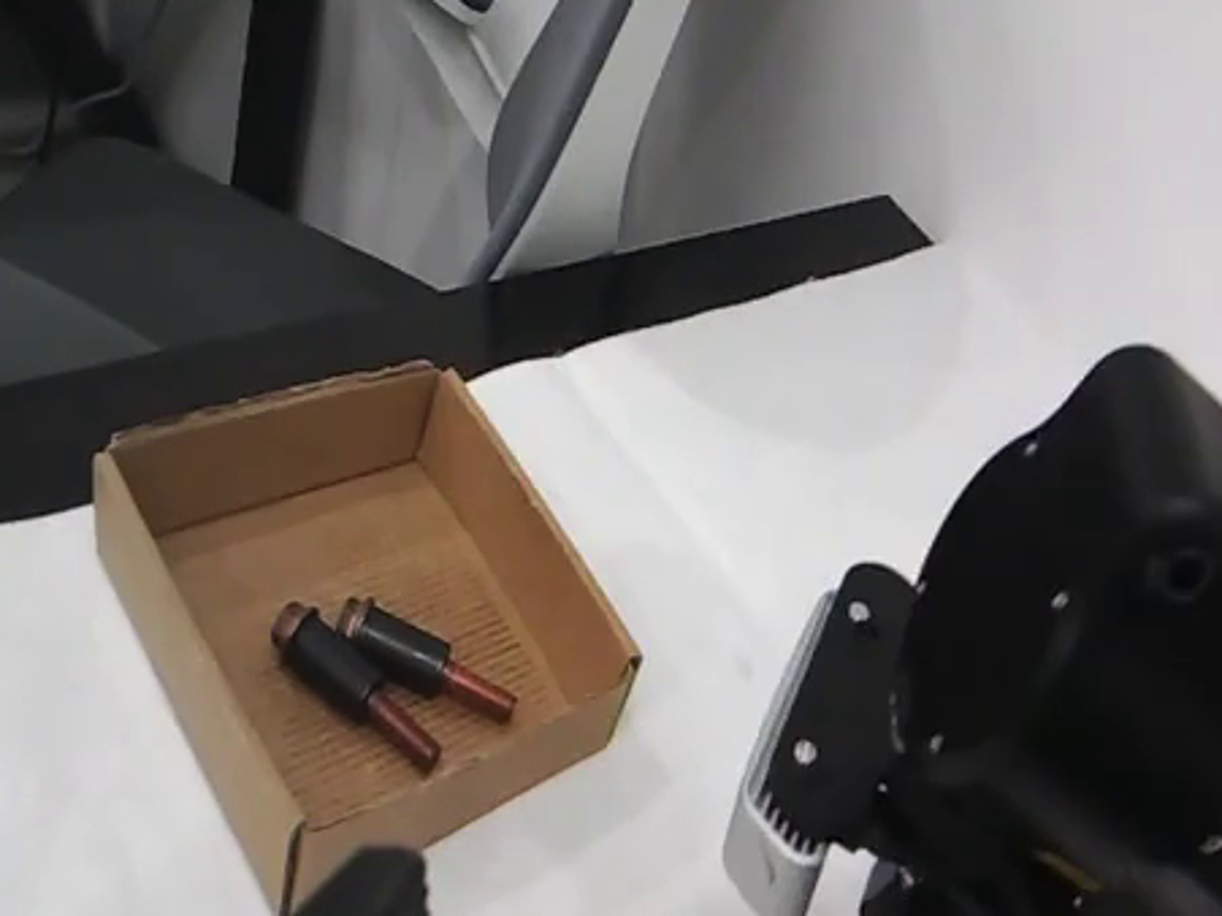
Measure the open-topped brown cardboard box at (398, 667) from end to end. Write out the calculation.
Physical size ≈ 16.3 cm
Edges: (265, 400), (474, 819)
Apparent size = √((474 - 265)² + (819 - 400)²) = 468 px
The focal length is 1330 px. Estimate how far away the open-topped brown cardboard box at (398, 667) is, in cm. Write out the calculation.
Depth = focal length × physical size / apparent size = 1330 × 16.3 / 468 = 46.3 cm
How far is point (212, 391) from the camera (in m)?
0.523
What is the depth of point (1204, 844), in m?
0.212
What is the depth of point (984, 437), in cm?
67.4
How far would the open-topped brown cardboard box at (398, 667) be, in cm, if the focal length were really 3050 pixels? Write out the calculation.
Depth = focal length × physical size / apparent size = 3050 × 16.3 / 468 = 106.2 cm
